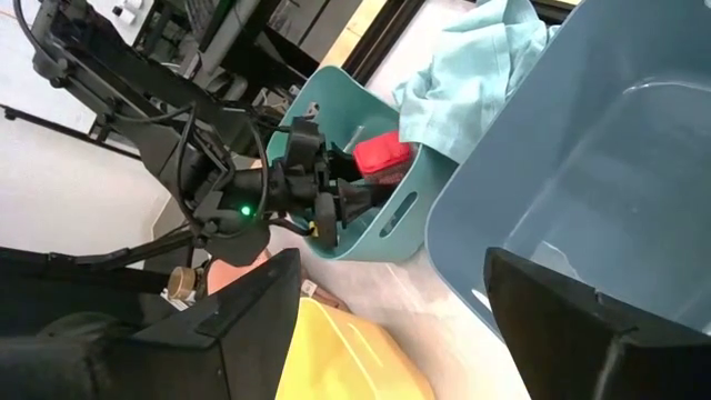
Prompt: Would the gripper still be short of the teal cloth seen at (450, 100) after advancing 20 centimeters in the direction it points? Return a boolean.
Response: True

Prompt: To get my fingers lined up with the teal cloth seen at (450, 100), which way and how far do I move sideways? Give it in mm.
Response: To line the gripper up with the teal cloth seen at (450, 100), it needs to move 75 millimeters right.

